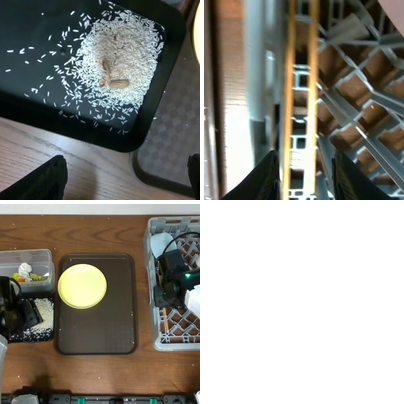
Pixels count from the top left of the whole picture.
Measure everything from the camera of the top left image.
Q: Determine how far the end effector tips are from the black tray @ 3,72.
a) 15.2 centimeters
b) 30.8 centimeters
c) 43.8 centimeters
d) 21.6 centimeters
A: d) 21.6 centimeters
